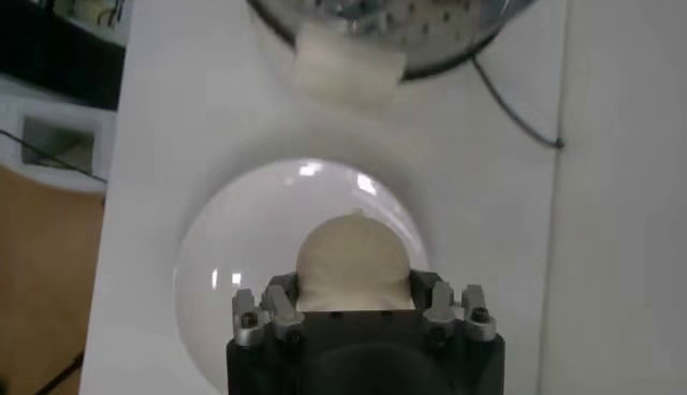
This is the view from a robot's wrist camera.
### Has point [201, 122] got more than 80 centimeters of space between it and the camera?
no

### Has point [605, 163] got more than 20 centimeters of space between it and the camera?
yes

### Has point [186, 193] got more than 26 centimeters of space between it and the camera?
yes

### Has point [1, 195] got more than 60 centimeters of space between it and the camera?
yes

